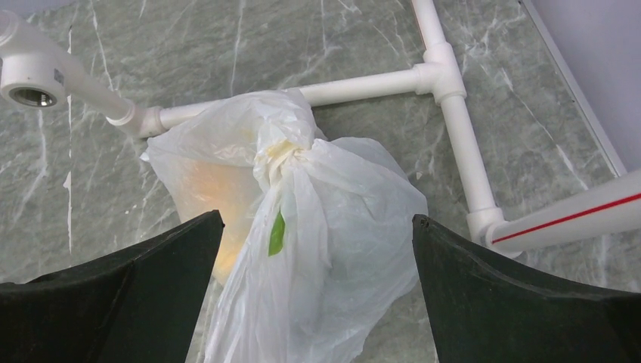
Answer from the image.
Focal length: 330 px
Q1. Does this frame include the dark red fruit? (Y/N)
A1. N

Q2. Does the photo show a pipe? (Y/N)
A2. Y

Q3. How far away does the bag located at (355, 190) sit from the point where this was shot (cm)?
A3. 20.8 cm

